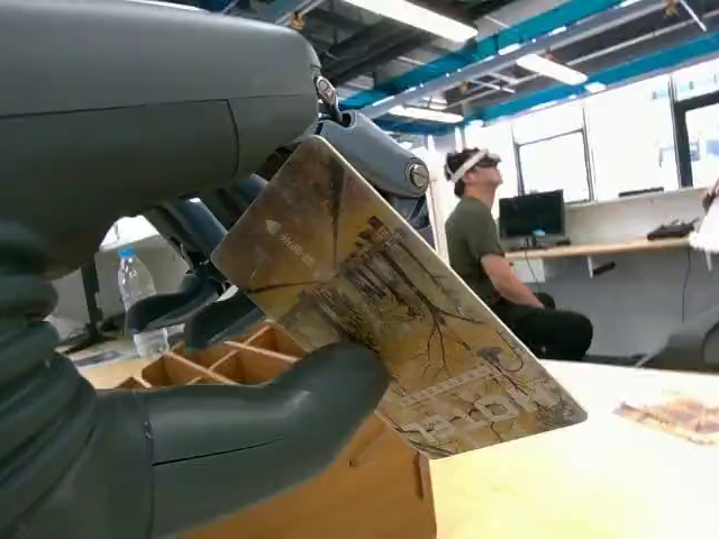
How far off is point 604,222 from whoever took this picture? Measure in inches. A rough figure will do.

101

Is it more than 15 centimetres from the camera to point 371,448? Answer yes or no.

yes

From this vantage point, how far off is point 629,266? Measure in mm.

2331

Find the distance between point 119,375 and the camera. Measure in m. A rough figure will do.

0.85

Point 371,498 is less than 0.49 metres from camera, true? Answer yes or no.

yes

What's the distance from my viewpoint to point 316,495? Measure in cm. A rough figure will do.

21

